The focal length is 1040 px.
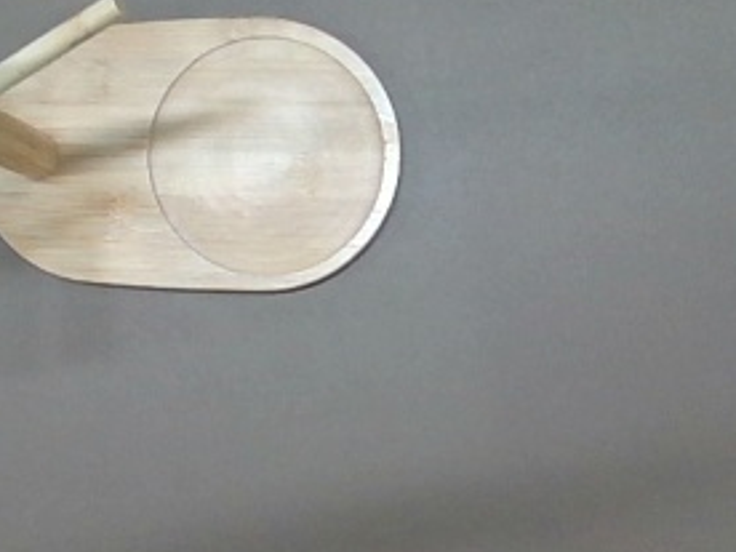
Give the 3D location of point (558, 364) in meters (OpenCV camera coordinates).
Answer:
(0.098, 0.046, 0.534)

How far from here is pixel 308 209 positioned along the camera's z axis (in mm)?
532

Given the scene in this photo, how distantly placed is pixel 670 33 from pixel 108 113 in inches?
11.28

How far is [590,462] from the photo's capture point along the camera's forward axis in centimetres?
53.1

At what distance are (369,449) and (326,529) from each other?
48mm

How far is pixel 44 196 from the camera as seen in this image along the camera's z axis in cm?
53.6

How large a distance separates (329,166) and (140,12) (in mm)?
126

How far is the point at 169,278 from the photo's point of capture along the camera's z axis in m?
0.534

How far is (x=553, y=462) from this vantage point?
532 mm

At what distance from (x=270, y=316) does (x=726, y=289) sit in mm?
234

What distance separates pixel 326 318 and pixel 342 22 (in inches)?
5.90

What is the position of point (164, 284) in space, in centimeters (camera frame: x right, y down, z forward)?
(-10.6, 0.5, 53.5)

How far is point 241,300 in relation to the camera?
53.8cm

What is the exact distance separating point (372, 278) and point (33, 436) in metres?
0.197

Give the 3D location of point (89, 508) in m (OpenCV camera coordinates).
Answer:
(-0.148, 0.123, 0.535)

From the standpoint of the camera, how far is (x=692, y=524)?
1.737 feet

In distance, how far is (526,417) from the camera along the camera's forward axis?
1.749 ft

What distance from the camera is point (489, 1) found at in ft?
1.775
